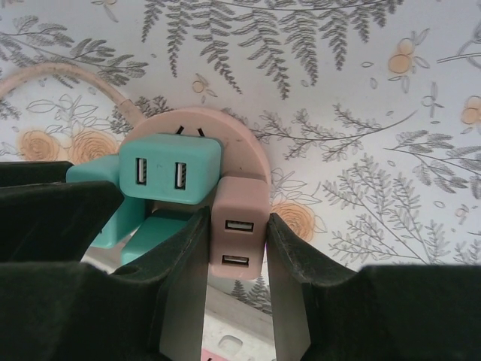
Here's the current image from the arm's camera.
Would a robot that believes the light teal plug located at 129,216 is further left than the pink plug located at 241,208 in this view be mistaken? no
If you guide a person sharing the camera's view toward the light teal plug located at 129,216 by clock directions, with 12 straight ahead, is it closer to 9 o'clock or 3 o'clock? 9 o'clock
